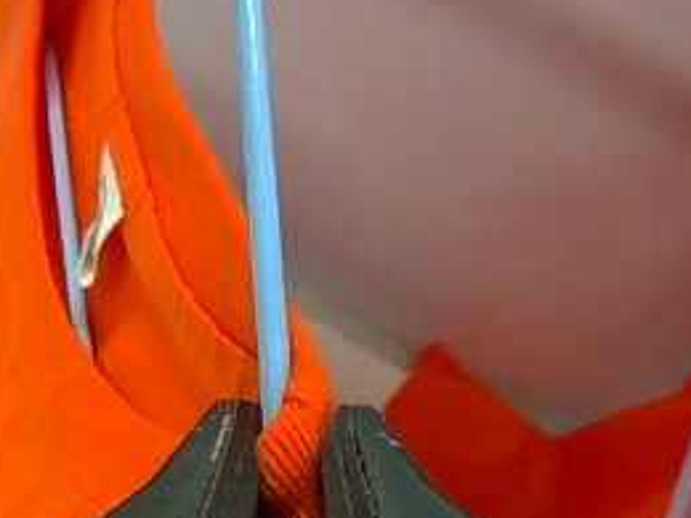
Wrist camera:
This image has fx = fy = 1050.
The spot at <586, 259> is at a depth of 26.5 inches.
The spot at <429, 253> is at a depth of 28.0 inches.
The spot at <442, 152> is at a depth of 25.4 inches.
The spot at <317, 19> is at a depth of 23.8 inches.
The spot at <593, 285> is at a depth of 27.0 inches.
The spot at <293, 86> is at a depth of 25.3 inches.
